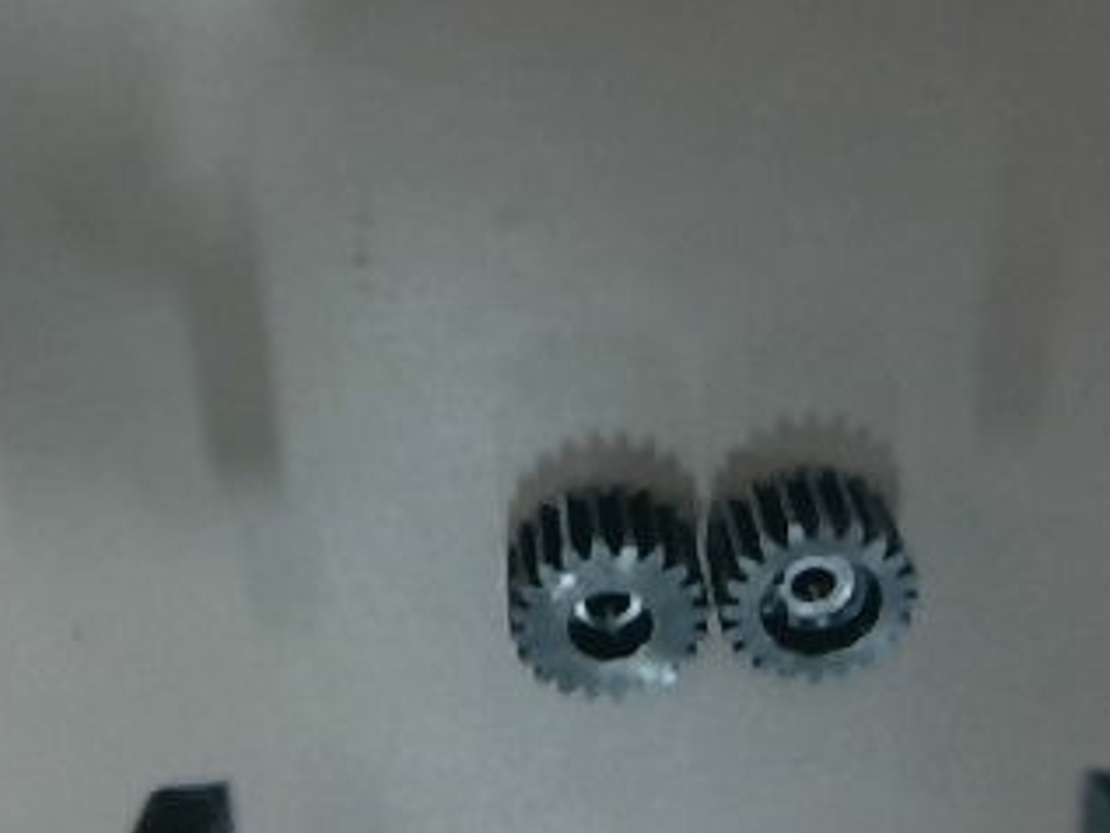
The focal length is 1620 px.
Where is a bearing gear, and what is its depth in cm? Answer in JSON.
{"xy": [814, 579], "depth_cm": 18.0}
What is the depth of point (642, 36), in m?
0.16
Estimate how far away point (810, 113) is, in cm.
16.1
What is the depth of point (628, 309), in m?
0.17
